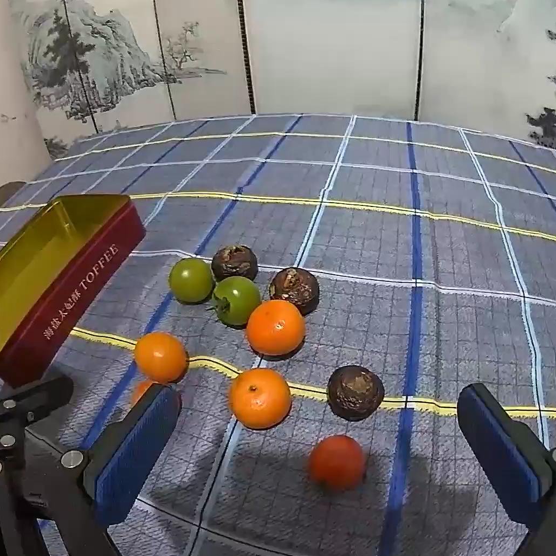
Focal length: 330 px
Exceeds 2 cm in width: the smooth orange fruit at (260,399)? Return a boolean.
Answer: true
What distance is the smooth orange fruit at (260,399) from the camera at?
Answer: 18 cm
